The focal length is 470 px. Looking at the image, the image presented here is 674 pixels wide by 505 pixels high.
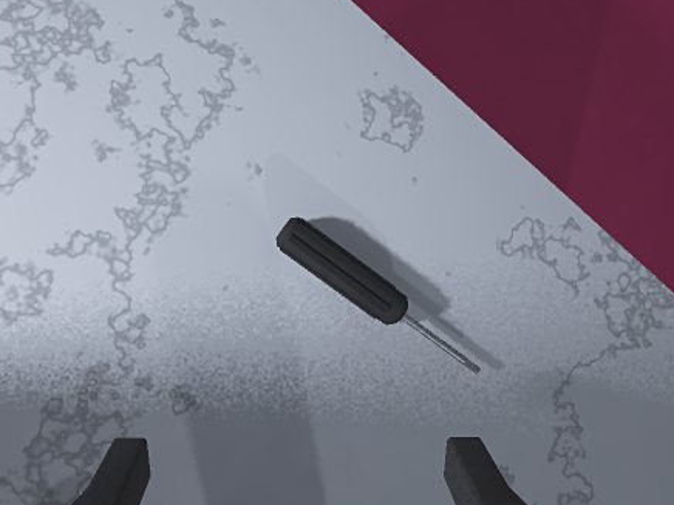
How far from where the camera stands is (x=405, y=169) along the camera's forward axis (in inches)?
10.88

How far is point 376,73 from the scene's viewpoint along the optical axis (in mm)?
277

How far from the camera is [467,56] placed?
110.0 centimetres

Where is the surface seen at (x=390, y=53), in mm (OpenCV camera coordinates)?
(29, -117, 281)

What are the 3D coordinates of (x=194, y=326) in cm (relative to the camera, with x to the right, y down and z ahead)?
(-7.4, 3.8, 23.5)

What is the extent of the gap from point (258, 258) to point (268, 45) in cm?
12.0

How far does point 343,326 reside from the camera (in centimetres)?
25.7

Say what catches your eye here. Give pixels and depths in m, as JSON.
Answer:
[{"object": "screwdriver", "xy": [353, 280], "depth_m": 0.240}]

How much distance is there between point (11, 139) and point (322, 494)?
0.241 m

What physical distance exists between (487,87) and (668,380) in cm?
92.3

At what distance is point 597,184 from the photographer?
1161 millimetres

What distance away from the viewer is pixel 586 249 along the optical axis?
304 mm

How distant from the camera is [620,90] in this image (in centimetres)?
120.6

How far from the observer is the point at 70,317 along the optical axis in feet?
0.717
